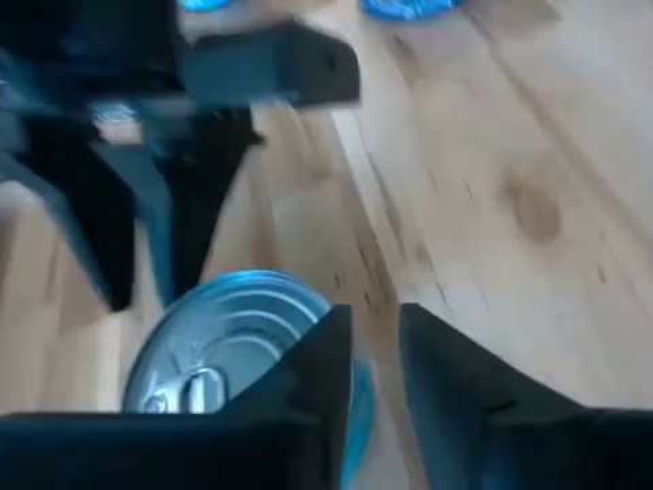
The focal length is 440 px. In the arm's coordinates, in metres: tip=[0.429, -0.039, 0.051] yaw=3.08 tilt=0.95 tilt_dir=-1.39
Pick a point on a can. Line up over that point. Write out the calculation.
Can: at (226, 331)
Spot straight below the gripper: (422, 388)
Gap right in the image ≈ -0.061 m
Gap up in the image ≈ 0.016 m
Image right, in the arm's axes = (cos(yaw), sin(yaw)) = (cos(3.08), sin(3.08)) = (-0.998, 0.062)
Image up, in the arm's axes = (-sin(yaw), cos(yaw)) = (-0.062, -0.998)
Move = gap right × image right + gap up × image up = -0.061 × (-0.998, 0.062) + 0.016 × (-0.062, -0.998) = (0.060, -0.020) m
Goal = tip + move = (0.429, -0.039) + (0.060, -0.020) = (0.489, -0.059) m
Length of the move = √(0.060² + (-0.020)²) = 0.063 m
Already lined up (within 0.02 m)? 0.063 ≥ 0.02, so no
